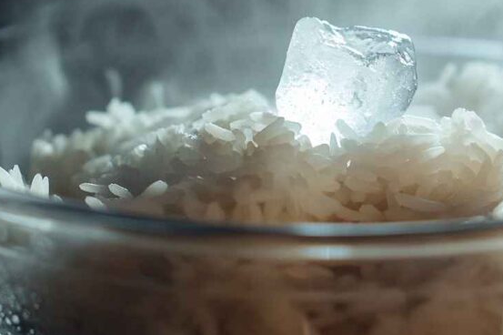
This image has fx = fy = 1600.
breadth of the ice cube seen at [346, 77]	3.2 centimeters
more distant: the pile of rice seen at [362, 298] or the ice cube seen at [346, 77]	the ice cube
